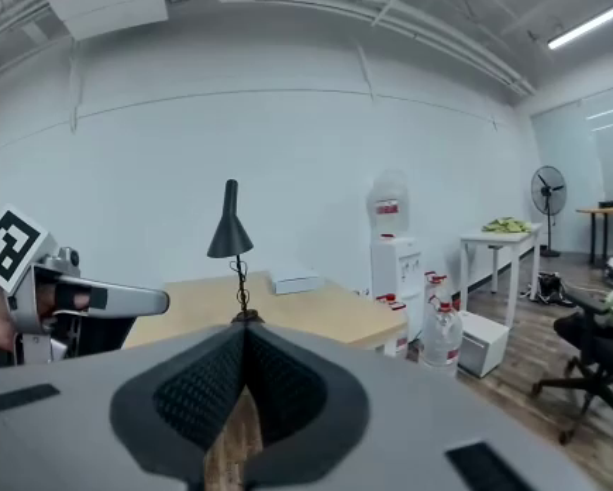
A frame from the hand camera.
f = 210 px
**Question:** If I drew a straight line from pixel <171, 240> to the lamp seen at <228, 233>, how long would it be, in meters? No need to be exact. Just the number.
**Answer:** 1.0

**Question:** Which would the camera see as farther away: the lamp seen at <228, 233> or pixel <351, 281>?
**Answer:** pixel <351, 281>

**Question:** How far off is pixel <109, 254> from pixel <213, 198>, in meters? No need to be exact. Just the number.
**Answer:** 0.9

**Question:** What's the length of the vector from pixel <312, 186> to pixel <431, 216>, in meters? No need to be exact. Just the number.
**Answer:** 1.3

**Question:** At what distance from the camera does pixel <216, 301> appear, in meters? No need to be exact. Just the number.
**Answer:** 0.9

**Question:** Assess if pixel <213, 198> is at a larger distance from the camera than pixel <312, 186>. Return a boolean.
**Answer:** False

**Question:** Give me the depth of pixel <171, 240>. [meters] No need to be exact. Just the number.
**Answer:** 1.3

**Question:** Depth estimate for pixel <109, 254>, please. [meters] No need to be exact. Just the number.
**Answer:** 1.1

